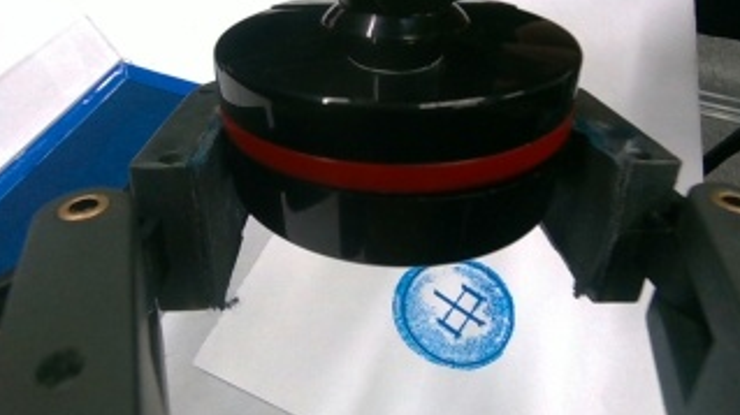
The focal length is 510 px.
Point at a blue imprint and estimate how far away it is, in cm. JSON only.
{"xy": [451, 304], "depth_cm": 18.2}
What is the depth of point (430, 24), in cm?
8.2
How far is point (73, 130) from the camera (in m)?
0.223
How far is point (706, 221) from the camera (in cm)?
6.8
